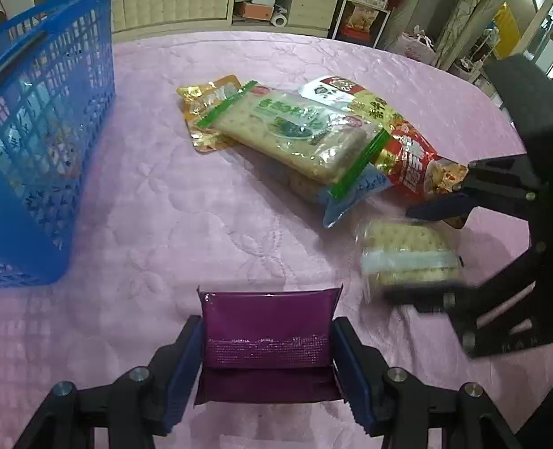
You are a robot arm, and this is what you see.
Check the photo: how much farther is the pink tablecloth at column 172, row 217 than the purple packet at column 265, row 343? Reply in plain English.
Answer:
Relative to the purple packet at column 265, row 343, the pink tablecloth at column 172, row 217 is further back by 6.7cm.
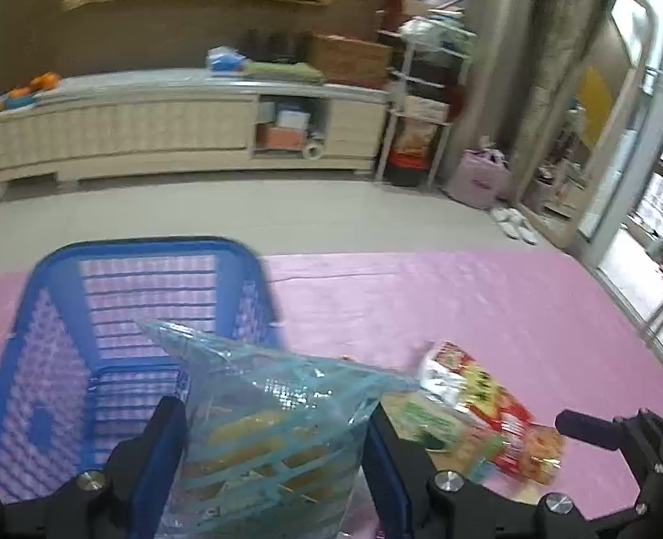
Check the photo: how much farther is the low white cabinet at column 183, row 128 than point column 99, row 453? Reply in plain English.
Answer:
Relative to point column 99, row 453, the low white cabinet at column 183, row 128 is further back by 114.2cm.
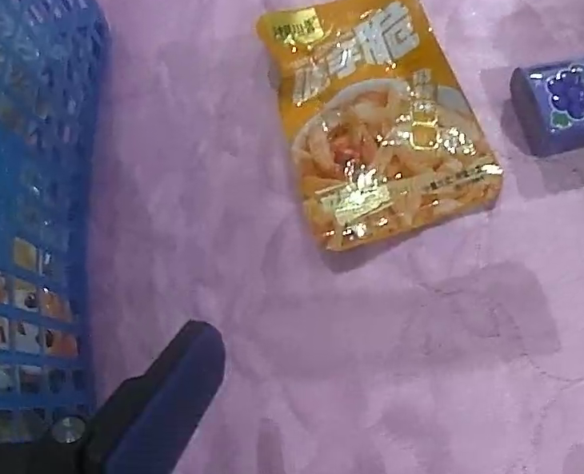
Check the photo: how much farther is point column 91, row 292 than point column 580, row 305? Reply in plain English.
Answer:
Relative to point column 580, row 305, point column 91, row 292 is further back by 3.5cm.
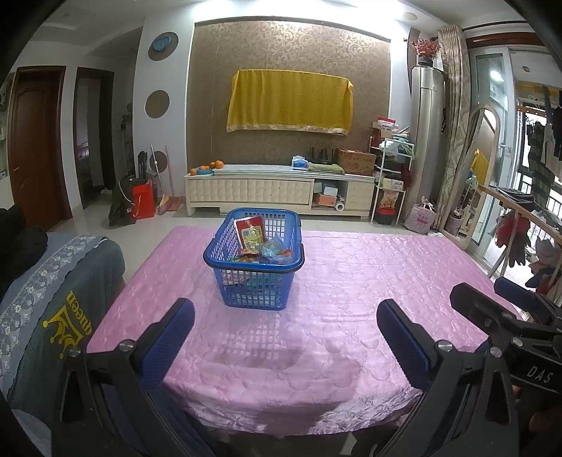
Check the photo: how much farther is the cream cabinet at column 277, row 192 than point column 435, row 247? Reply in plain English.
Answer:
Relative to point column 435, row 247, the cream cabinet at column 277, row 192 is further back by 111.6cm.
